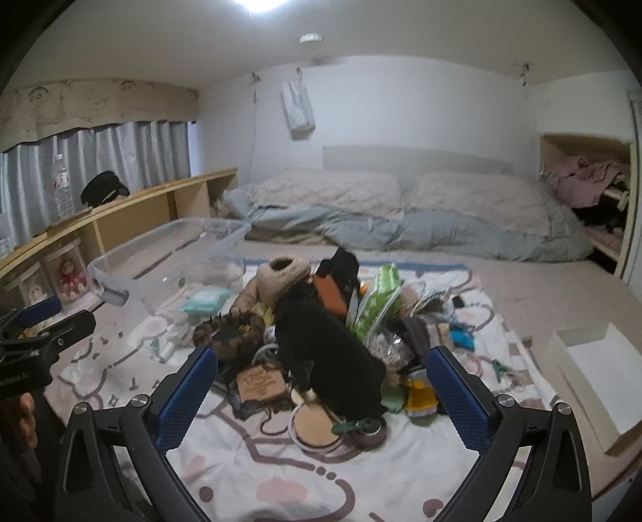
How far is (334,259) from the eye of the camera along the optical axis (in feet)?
1.880

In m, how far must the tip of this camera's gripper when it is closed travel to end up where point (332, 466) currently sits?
0.233

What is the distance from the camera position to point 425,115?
106.7 cm

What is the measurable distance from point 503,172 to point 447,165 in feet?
1.260

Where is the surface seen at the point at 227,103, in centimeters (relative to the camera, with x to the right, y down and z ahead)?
(-60.4, -109.4, 119.9)

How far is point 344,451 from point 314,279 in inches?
12.45

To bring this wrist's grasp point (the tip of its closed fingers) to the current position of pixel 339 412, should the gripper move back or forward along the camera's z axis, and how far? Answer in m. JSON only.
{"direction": "forward", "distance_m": 0.161}

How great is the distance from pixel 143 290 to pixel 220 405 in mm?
217

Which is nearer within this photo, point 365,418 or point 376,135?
point 365,418

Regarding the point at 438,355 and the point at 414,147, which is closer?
the point at 438,355

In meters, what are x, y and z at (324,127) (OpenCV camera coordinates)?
(0.009, -0.833, 1.212)

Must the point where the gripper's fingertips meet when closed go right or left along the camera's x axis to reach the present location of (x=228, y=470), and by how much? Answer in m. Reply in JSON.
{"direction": "left", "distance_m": 0.123}

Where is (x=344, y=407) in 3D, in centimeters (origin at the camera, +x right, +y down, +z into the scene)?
(2.7, 16.9, 28.8)

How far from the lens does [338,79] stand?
1.057 metres

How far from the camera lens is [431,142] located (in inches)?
44.66

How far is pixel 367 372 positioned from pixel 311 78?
147.1 centimetres

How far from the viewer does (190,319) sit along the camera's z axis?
0.542m

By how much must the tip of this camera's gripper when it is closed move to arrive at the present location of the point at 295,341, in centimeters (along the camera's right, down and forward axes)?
(-4.3, 6.1, 23.8)

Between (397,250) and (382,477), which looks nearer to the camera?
(382,477)

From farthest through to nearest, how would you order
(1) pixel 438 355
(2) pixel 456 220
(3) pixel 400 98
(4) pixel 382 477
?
(3) pixel 400 98 → (2) pixel 456 220 → (4) pixel 382 477 → (1) pixel 438 355

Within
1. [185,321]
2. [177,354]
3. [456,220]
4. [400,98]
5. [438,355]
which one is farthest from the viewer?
[400,98]

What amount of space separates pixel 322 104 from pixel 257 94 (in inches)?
16.11

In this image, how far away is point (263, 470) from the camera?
234 mm

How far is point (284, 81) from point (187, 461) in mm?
1639

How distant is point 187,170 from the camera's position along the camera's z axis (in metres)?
1.320

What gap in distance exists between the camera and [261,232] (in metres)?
1.054

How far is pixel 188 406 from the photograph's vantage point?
7.5cm
